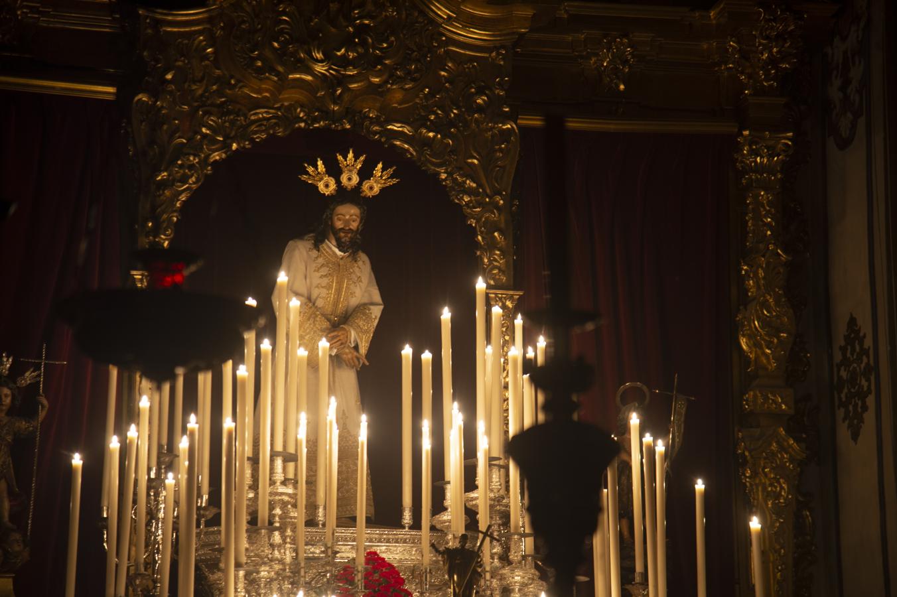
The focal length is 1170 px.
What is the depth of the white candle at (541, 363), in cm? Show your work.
Opposite edges: (541, 335), (539, 423)
Actual size ≈ 33.3 cm
Size in the image = √((541 - 539)² + (423 - 335)²) = 88 px
Depth = focal length · actual size / size in the image = 1170 · 33.3 / 88 = 442.7 cm
